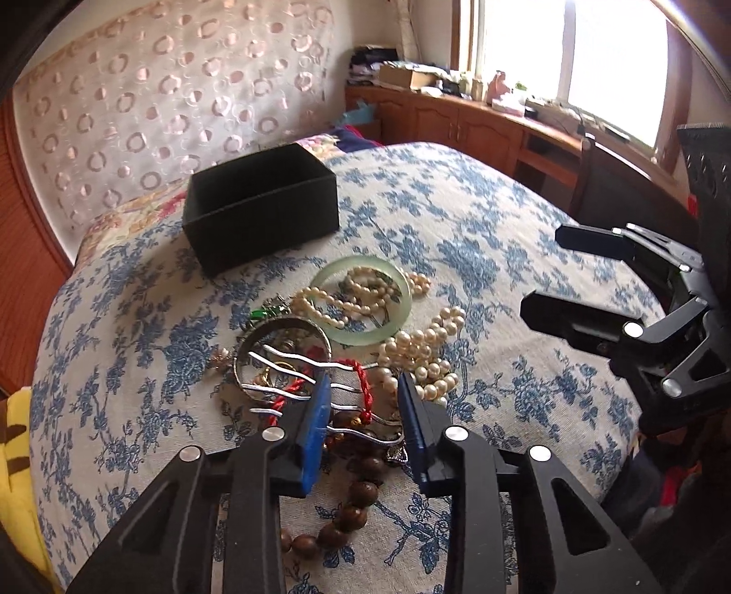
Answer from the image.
From this vantage point, how far off is the spot at pixel (219,319) (centimetres)? Reply in plain English. Answer: The scene depth at the spot at pixel (219,319) is 18.8 cm.
Quick one: depth of the spot at pixel (312,135) (centimetres)? Reply in plain English. Answer: The depth of the spot at pixel (312,135) is 185.7 cm.
Estimate how far from the lens the spot at pixel (260,393) is. Use centimetres. Reply in plain English. Answer: From the viewpoint of this photo, the spot at pixel (260,393) is 15.1 cm away.
which is nearer, the spot at pixel (176,171) or the spot at pixel (472,223)
Reply in plain English. Answer: In this photo, of the spot at pixel (176,171) and the spot at pixel (472,223), the one closer to the camera is the spot at pixel (472,223).
Which of these is closer to the viewer: the spot at pixel (463,204) or the spot at pixel (344,278)? Reply in plain English. Answer: Measured from the camera, the closer of the spot at pixel (463,204) and the spot at pixel (344,278) is the spot at pixel (344,278).
